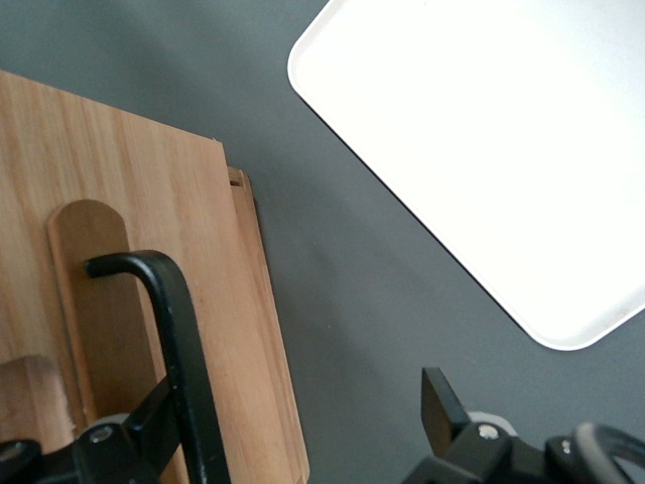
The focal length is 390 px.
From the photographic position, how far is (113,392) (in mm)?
136

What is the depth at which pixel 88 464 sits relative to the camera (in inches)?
3.47

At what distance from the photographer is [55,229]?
0.436 feet

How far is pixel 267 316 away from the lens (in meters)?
0.406

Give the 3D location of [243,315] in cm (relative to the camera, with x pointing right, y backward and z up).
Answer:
(-4.9, -22.8, -4.3)

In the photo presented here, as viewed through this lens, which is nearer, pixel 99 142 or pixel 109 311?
pixel 109 311

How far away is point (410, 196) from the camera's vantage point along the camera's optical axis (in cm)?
36.7

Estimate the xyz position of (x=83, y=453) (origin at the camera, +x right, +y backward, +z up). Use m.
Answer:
(-0.059, -0.093, -0.051)

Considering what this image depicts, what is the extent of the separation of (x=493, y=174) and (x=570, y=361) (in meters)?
0.177

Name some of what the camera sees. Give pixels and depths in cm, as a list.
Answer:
- handle [182, 343]: 11.9 cm

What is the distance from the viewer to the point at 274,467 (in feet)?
0.736

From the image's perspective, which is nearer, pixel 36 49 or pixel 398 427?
pixel 398 427

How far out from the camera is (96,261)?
13.6cm

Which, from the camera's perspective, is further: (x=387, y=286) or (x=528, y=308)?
(x=387, y=286)

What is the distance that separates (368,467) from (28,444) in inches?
15.03

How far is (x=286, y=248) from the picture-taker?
416mm

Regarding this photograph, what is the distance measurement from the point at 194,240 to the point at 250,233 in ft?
0.659

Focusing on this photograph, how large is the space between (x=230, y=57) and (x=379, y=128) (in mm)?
184
